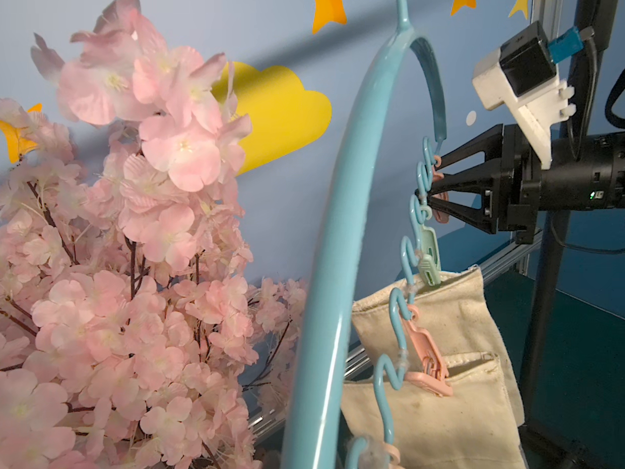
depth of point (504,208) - 29.5 cm
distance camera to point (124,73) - 15.3 cm
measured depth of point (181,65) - 14.4 cm
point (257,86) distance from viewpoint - 45.0 cm
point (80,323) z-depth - 21.6 cm
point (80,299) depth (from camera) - 22.5 cm
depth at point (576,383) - 62.6 cm
